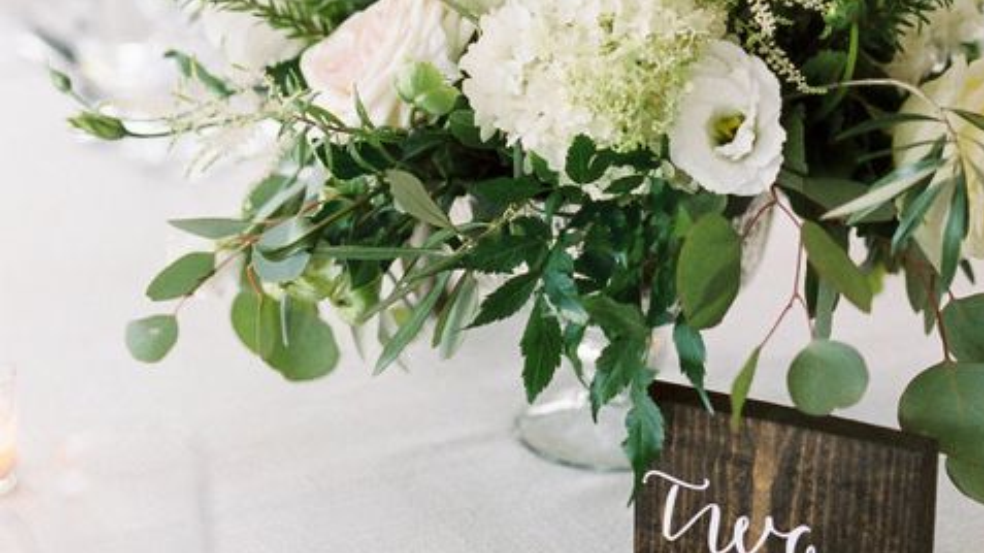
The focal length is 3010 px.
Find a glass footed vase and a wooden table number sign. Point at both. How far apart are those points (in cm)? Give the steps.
Glass footed vase: at (572, 399), depth ~ 139.1 cm
Wooden table number sign: at (791, 523), depth ~ 122.7 cm
Offset across the image ~ 9.6 cm
Depth offset = 139.1 - 122.7 = 16.4 cm
Total distance = sqrt(offset across the image**2 + depth offset**2) = sqrt(9.6**2 + 16.4**2) = 19.0 cm
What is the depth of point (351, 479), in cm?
136.5
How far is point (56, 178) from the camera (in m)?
1.749
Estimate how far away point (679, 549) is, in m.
1.247
